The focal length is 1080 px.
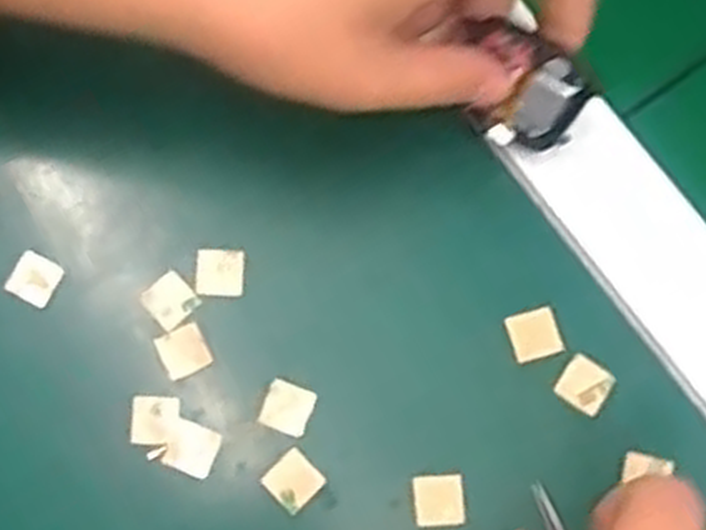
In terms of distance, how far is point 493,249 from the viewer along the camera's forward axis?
36.9 centimetres

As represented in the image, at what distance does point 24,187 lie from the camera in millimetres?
359

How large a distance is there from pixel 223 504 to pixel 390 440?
57mm

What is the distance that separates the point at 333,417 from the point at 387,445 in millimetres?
19

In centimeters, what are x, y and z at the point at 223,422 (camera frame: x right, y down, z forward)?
(-4.2, 5.1, 35.0)

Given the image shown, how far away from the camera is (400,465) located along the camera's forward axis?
35.2cm

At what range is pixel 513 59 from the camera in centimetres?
35.0

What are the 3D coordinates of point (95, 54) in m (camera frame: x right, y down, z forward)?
(-0.089, -0.073, 0.368)

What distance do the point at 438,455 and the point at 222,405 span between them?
0.235ft

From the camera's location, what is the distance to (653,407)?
14.25 inches

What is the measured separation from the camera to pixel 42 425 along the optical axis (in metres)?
0.348

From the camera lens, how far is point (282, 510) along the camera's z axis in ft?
1.132

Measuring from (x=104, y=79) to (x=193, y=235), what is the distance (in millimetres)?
63

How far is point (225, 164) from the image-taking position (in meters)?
0.368

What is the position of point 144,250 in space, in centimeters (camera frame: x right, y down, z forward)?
(-7.0, -0.5, 36.1)

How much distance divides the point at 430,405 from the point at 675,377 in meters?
0.081

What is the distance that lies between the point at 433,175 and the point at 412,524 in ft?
0.377

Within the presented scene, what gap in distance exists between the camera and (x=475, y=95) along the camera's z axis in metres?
0.346
